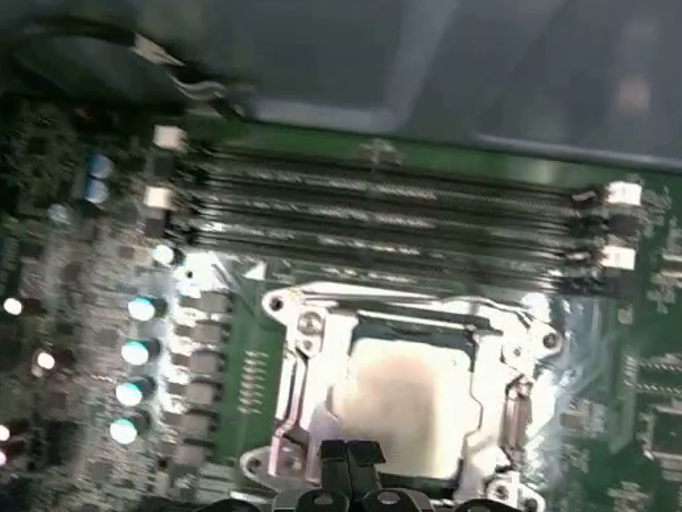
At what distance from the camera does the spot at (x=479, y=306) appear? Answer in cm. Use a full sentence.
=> The depth of the spot at (x=479, y=306) is 18.3 centimeters.
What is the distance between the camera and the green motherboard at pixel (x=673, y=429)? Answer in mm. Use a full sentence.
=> The camera sees the green motherboard at pixel (x=673, y=429) at a depth of 183 millimeters.
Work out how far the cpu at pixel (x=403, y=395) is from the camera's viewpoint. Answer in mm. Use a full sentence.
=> The cpu at pixel (x=403, y=395) lies at roughly 175 millimeters from the camera.
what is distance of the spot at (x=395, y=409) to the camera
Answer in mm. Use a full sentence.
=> The spot at (x=395, y=409) lies at roughly 175 millimeters from the camera.
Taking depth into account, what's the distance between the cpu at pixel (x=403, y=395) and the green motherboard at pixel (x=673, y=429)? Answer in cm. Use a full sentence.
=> The cpu at pixel (x=403, y=395) and the green motherboard at pixel (x=673, y=429) sit about 9.5 centimeters from each other.
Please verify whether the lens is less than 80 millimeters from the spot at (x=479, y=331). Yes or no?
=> no
